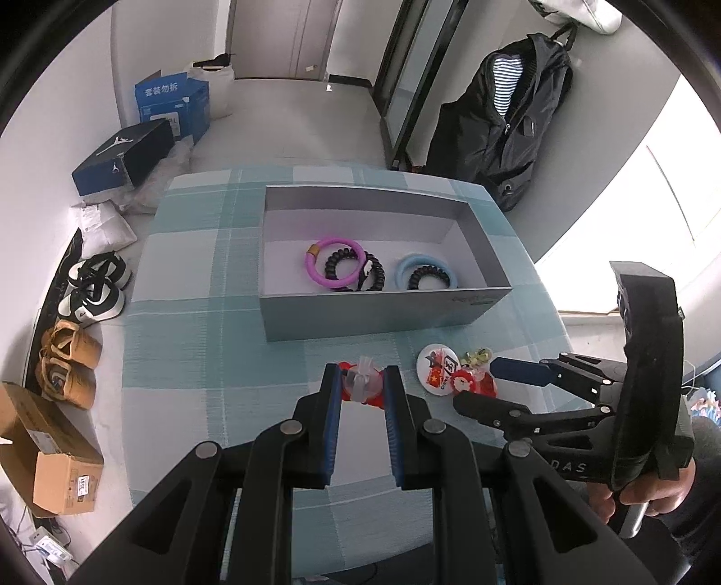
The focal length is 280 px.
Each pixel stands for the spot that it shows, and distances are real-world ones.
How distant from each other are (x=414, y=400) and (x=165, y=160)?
1.058 m

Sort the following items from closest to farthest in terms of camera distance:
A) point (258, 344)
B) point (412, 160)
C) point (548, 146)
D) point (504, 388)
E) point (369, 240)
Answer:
point (258, 344) → point (504, 388) → point (369, 240) → point (548, 146) → point (412, 160)

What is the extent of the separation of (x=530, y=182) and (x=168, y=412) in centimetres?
66.1

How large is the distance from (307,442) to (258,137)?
1.364 m

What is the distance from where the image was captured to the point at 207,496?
48 mm

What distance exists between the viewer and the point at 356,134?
4.058 feet

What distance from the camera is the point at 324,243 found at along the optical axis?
0.232 m

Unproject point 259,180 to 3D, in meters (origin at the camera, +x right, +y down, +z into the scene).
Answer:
(-0.111, -0.140, 0.269)

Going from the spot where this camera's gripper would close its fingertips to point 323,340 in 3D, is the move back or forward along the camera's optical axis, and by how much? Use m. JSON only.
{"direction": "forward", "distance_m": 0.071}

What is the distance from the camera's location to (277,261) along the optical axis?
8.72 inches

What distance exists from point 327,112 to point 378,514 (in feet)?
5.788

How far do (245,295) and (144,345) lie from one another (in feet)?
0.301

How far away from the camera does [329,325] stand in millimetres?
182

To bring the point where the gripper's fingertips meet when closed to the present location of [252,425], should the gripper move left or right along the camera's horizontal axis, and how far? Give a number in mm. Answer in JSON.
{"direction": "left", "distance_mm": 70}

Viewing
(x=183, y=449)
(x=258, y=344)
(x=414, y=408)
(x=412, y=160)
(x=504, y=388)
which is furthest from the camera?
(x=412, y=160)

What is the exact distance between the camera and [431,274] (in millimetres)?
251

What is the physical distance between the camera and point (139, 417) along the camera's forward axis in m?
0.135

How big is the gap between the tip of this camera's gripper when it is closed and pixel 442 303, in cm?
8.8

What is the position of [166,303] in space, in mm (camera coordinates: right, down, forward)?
(-153, -2, 180)

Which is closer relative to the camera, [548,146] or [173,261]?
[173,261]

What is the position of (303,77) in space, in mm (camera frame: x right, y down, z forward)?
(-463, -1870, 1649)

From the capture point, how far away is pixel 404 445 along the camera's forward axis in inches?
2.88

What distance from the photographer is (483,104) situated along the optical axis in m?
0.325

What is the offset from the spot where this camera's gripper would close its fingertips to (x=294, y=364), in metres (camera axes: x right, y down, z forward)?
(-0.046, 0.005, 0.057)

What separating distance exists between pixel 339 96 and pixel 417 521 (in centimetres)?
216.2

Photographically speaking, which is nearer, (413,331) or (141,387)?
(141,387)

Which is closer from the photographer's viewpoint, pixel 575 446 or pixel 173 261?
pixel 575 446
